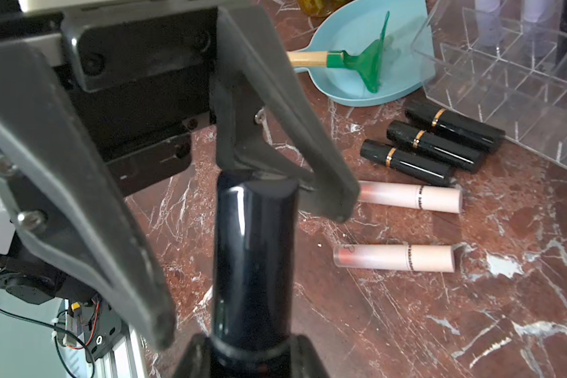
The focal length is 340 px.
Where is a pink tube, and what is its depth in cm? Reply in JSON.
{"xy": [406, 258], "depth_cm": 26.5}
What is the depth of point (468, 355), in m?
0.233
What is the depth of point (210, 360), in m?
0.082
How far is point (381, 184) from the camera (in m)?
0.306
